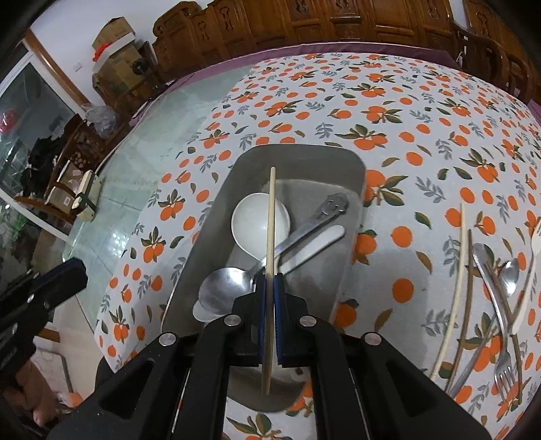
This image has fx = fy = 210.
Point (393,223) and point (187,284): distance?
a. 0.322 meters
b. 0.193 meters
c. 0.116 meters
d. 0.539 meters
b
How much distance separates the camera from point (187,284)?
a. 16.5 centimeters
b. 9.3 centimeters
a
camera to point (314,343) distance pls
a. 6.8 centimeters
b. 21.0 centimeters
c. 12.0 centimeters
a
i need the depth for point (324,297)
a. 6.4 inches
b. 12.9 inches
a
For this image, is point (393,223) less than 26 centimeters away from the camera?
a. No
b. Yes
b
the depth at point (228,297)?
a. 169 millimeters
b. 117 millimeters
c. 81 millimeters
a
